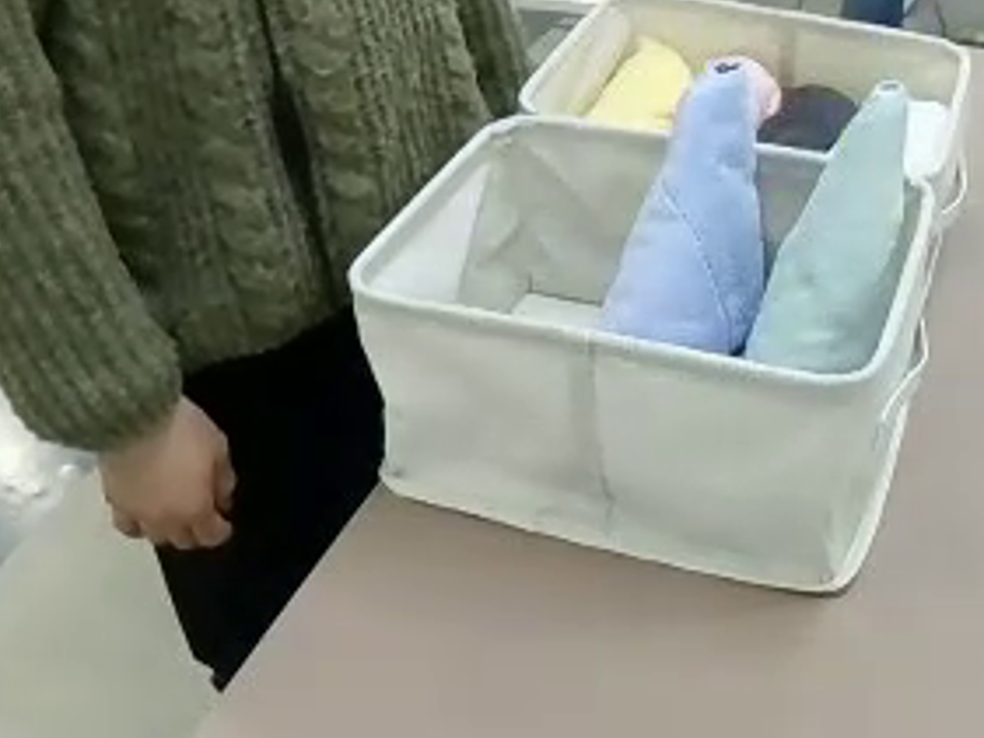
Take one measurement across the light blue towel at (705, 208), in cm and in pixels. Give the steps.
Real size ≈ 6.4 cm
Edges: (651, 188), (760, 228)
Apparent size = √((760 − 651)² + (228 − 188)²) = 116 px
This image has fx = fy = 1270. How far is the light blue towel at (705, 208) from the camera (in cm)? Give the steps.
Depth = focal length × real size / apparent size = 1270 × 6.4 / 116 = 70.1 cm
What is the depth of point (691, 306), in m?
0.663
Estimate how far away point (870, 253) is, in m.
0.656
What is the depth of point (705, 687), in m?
0.615
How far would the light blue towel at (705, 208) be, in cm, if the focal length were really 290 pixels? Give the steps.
Depth = focal length × real size / apparent size = 290 × 6.4 / 116 = 16.0 cm
